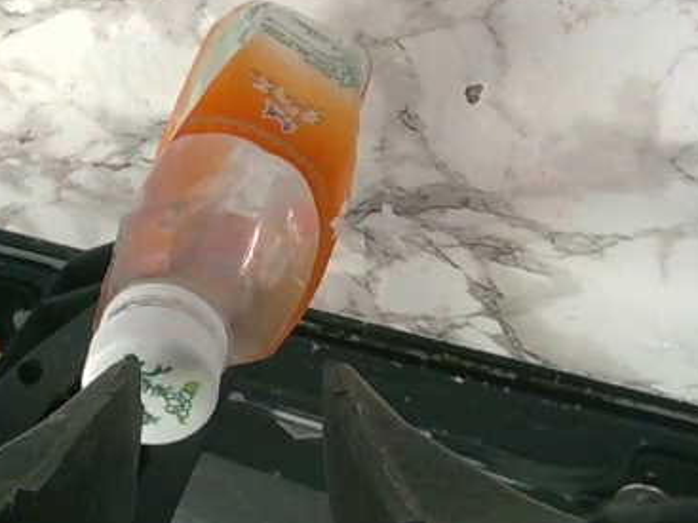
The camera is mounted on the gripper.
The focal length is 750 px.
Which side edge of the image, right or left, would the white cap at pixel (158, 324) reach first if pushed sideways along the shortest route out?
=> left
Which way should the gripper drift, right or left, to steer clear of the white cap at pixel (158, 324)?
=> right
